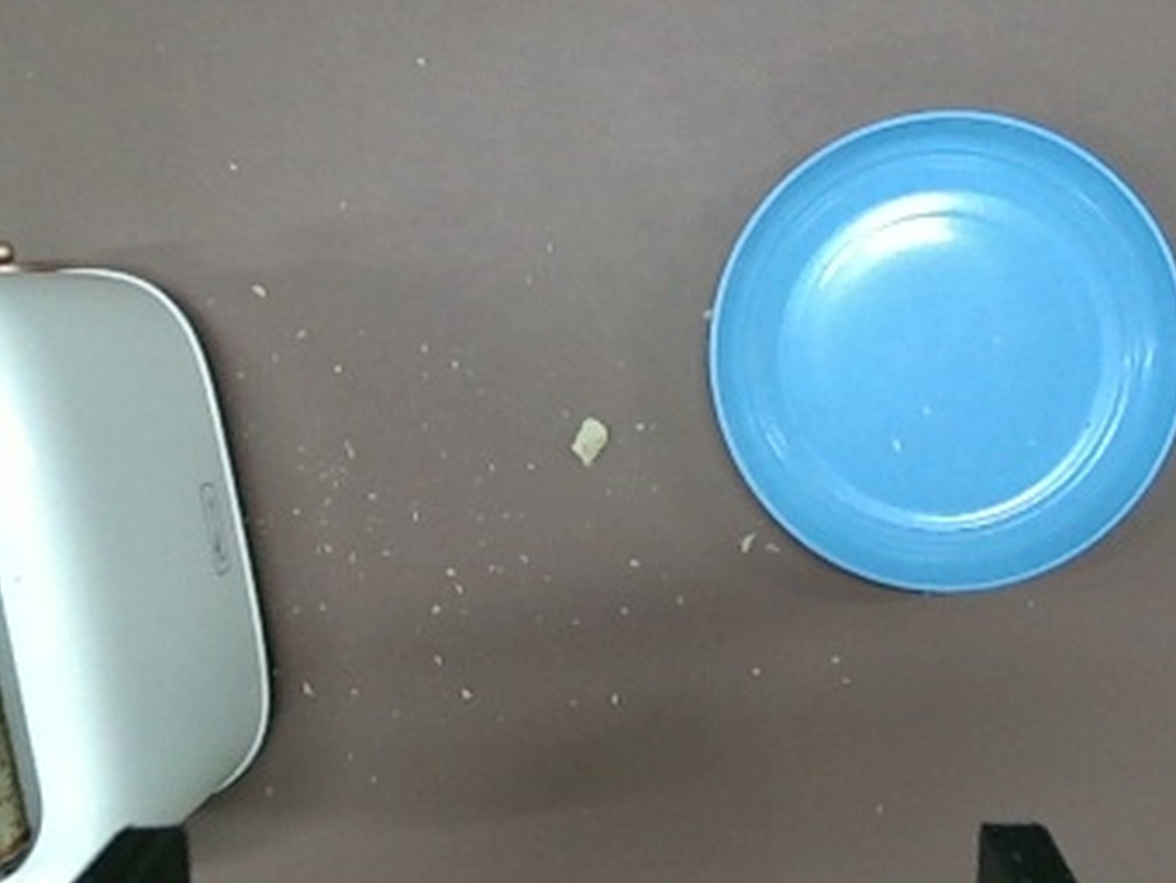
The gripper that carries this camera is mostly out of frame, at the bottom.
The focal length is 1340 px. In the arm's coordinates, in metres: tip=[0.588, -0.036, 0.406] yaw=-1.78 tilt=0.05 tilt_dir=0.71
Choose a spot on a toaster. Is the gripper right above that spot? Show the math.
Toaster: at (29, 401)
Going straight down, the gripper lands at: (688, 435)
Error right in the image ≈ -0.210 m
Error up in the image ≈ 0.034 m
Image right, in the arm's axes = (cos(yaw), sin(yaw)) = (cos(-1.78), sin(-1.78)) = (-0.208, -0.978)
Image up, in the arm's axes = (-sin(yaw), cos(yaw)) = (0.978, -0.208)
Move = error right × image right + error up × image up = -0.210 × (-0.208, -0.978) + 0.034 × (0.978, -0.208) = (0.077, 0.198) m
Goal = tip + move = (0.588, -0.036) + (0.077, 0.198) = (0.665, 0.162) m
Length of the move = √(0.077² + 0.198²) = 0.212 m
Lined up (within 0.02 m)? 0.212 ≥ 0.02, so no
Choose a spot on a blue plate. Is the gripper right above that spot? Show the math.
Blue plate: at (950, 343)
Going straight down, the gripper lands at: (688, 435)
Error right in the image ≈ 0.111 m
Error up in the image ≈ 0.039 m
Image right, in the arm's axes = (cos(yaw), sin(yaw)) = (cos(-1.78), sin(-1.78)) = (-0.208, -0.978)
Image up, in the arm's axes = (-sin(yaw), cos(yaw)) = (0.978, -0.208)
Move = error right × image right + error up × image up = 0.111 × (-0.208, -0.978) + 0.039 × (0.978, -0.208) = (0.015, -0.117) m
Goal = tip + move = (0.588, -0.036) + (0.015, -0.117) = (0.603, -0.153) m
Length of the move = √(0.015² + (-0.117)²) = 0.118 m
Lined up (within 0.02 m)? 0.118 ≥ 0.02, so no
